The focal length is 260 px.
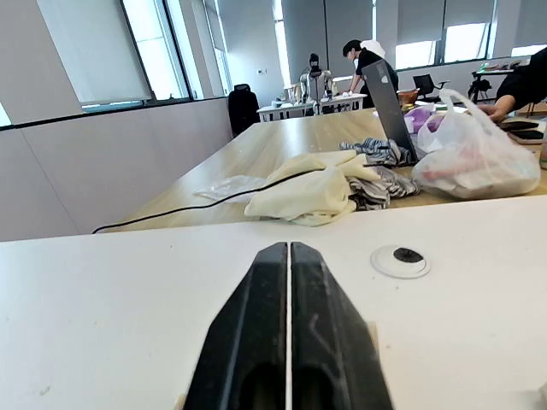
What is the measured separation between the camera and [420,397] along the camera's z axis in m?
0.164

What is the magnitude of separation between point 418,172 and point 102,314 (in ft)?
1.637

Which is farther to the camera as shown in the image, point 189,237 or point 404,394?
point 189,237

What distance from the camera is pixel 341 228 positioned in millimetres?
351

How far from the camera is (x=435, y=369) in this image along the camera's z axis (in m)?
0.177

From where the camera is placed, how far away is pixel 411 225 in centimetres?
33.4

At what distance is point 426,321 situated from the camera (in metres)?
0.211

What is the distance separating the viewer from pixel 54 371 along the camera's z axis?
0.702 ft

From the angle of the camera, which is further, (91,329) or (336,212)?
(336,212)

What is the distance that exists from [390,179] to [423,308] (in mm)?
304

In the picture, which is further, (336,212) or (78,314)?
(336,212)

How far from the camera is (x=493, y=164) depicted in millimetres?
394

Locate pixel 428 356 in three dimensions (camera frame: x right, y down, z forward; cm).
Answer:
(10.5, 9.5, 18.6)

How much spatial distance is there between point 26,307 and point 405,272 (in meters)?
0.420

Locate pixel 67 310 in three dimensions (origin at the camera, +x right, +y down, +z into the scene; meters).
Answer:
(-0.232, 0.093, 0.280)

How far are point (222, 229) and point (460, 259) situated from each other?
303 millimetres

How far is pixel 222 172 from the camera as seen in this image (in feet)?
2.373

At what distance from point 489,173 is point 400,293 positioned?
292 mm

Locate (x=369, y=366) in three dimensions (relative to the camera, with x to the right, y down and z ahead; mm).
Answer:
(18, 29, 52)

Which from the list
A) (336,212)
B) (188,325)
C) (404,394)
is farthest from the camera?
(336,212)

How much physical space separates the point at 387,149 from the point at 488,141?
21.5cm

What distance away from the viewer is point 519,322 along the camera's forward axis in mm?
199

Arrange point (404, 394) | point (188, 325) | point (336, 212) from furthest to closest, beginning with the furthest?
point (336, 212) → point (188, 325) → point (404, 394)
